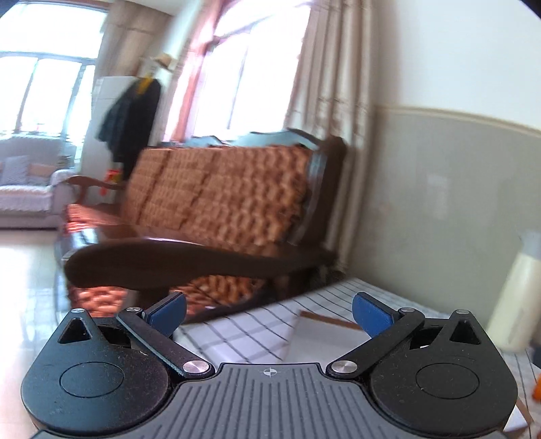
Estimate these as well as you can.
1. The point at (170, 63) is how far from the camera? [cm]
176.1 cm
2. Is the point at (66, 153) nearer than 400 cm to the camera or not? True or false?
true
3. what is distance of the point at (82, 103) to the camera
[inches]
88.9 in
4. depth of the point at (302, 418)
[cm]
4.3 cm
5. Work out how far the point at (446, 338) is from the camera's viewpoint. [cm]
6.4 cm
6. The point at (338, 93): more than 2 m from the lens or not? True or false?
false
